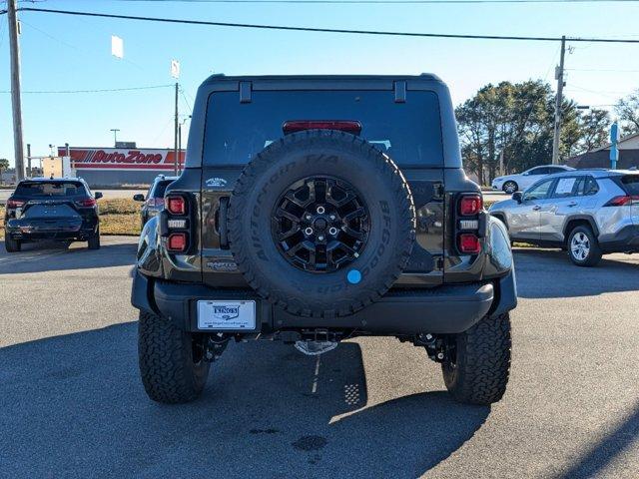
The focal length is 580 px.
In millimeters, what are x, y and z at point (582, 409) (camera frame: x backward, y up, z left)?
(-3668, -1071, -1655)

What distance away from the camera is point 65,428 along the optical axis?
3.38 metres

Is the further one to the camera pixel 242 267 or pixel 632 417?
pixel 632 417

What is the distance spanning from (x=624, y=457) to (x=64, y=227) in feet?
35.1

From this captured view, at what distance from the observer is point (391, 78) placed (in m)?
3.49

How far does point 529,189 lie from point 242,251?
9496 millimetres

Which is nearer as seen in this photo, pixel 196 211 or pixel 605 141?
pixel 196 211

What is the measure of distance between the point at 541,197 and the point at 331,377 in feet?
25.9

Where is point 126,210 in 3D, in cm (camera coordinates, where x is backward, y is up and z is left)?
(-2055, 104, 681)

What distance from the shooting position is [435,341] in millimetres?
3547

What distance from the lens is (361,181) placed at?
9.23ft

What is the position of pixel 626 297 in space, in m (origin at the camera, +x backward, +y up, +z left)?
(-7.22, -0.72, -3.80)

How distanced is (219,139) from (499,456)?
2353 millimetres

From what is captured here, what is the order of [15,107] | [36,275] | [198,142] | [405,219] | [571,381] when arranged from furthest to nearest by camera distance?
[15,107] > [36,275] > [571,381] > [198,142] > [405,219]

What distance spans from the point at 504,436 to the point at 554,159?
32332 millimetres

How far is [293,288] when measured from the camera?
282cm

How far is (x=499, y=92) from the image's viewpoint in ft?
193

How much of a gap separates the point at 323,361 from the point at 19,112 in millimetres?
15768

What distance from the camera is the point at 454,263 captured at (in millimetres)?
3164

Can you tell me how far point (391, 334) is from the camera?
3.20m

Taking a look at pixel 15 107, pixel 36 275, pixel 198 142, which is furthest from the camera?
pixel 15 107

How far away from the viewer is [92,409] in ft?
12.0

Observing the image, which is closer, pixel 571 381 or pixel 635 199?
pixel 571 381
